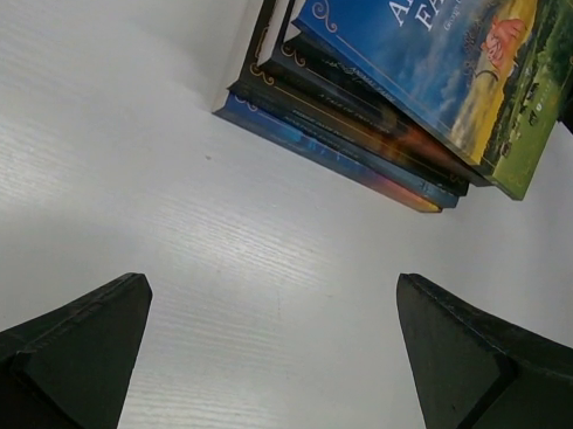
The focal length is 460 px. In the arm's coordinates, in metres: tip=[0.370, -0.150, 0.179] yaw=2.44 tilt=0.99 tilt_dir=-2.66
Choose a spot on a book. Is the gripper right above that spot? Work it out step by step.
Book: at (469, 35)
Going straight down, the gripper lands at: (152, 258)
Offset right in the picture ≈ 0.166 m
Offset up in the picture ≈ 0.136 m
Picture right, in the arm's axes = (cos(yaw), sin(yaw)) = (cos(2.44), sin(2.44)) = (-0.764, 0.645)
Picture up, in the arm's axes = (-sin(yaw), cos(yaw)) = (-0.645, -0.764)
Move = offset right · picture right + offset up · picture up = 0.166 · (-0.764, 0.645) + 0.136 · (-0.645, -0.764) = (-0.215, 0.003) m
New position = tip + move = (0.370, -0.150) + (-0.215, 0.003) = (0.155, -0.147) m
Length of the move = √((-0.215)² + 0.003²) = 0.215 m
Lined up (within 0.02 m)? 0.215 ≥ 0.02, so no
